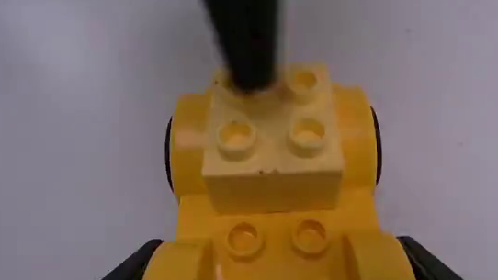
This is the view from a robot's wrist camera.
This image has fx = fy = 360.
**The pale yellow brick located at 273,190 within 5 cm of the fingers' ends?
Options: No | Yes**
Yes

